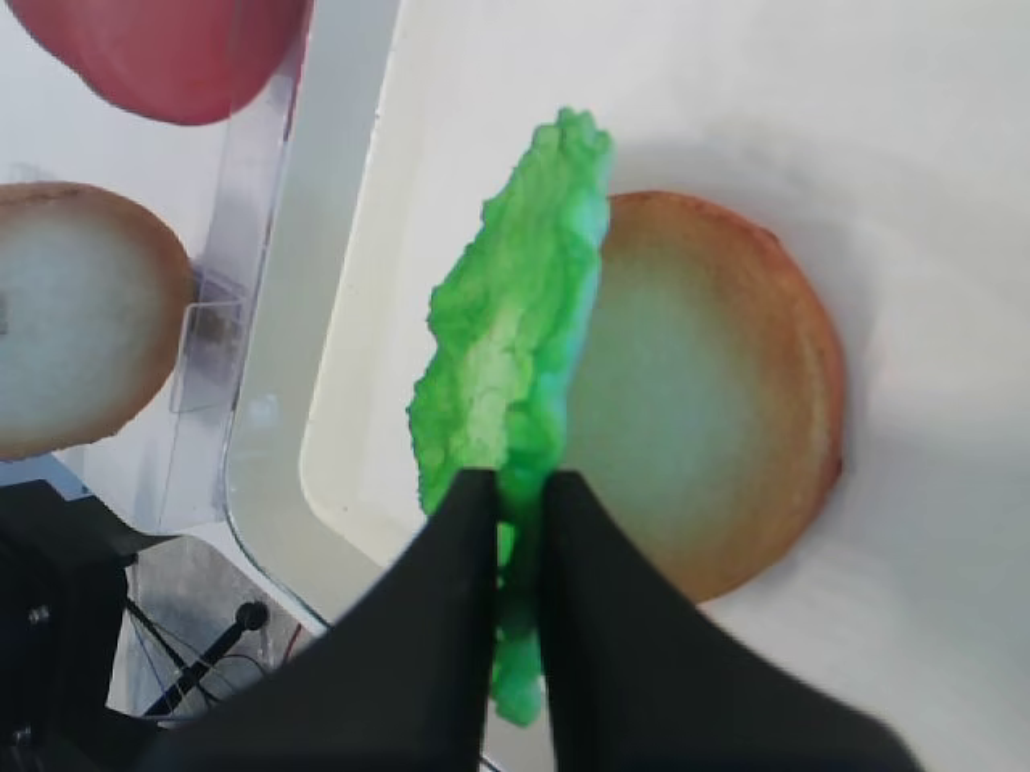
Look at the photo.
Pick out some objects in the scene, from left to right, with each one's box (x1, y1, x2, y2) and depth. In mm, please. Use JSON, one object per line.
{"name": "bread slice", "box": [0, 183, 193, 460], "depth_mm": 259}
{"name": "clear plastic container", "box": [0, 0, 309, 532], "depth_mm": 291}
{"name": "red tomato slice", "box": [6, 0, 307, 125], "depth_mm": 217}
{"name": "white tray", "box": [227, 0, 1030, 772], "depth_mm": 165}
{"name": "bread slice", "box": [566, 191, 845, 602], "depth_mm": 173}

